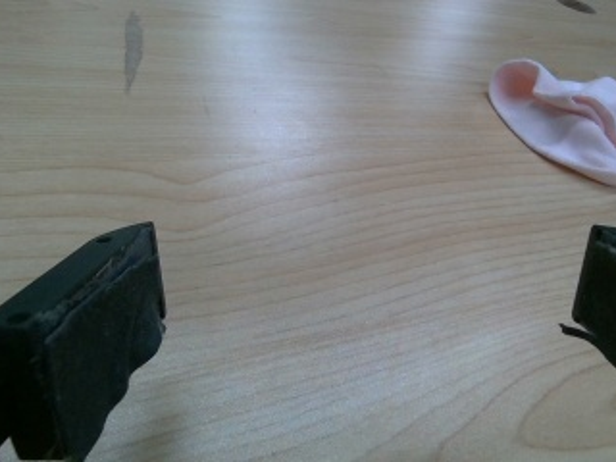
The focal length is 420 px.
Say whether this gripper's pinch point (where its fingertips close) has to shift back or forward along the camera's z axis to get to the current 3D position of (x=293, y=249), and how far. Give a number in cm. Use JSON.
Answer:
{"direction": "forward", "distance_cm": 3.7}

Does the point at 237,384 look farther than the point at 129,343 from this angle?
Yes

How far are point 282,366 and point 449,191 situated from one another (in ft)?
0.378

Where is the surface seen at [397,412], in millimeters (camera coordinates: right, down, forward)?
(25, 51, 116)

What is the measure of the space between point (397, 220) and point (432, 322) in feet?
0.155

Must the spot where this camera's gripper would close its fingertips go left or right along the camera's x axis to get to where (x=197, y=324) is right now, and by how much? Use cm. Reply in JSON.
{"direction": "left", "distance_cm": 4.7}

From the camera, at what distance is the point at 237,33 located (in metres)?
0.259

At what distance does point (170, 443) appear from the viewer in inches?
4.03

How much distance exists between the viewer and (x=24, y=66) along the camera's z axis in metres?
0.197

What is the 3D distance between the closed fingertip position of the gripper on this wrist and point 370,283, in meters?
0.035

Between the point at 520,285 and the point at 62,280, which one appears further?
the point at 520,285

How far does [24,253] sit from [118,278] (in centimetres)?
8.2

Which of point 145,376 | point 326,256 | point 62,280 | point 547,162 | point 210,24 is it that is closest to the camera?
point 62,280

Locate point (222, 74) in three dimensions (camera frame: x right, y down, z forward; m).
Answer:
(-0.045, -0.083, 0.223)

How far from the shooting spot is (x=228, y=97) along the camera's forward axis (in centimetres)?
20.9

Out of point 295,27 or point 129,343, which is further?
point 295,27

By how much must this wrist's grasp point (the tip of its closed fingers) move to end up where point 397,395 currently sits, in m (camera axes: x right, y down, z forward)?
(0.012, 0.040, 0.007)

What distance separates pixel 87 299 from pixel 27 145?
0.432ft

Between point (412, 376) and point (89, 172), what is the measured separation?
0.444ft

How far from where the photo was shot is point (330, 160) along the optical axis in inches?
7.45

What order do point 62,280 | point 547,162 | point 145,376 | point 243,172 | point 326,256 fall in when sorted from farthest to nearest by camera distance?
1. point 547,162
2. point 243,172
3. point 326,256
4. point 145,376
5. point 62,280

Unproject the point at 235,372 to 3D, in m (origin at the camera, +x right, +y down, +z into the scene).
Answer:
(-0.020, 0.039, 0.117)

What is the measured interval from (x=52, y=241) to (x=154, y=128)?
0.226 feet

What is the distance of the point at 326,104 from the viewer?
0.221m

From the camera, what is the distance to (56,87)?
19.1 cm

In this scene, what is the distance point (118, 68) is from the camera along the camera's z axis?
21.0 cm

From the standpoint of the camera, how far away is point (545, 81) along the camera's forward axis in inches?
9.24
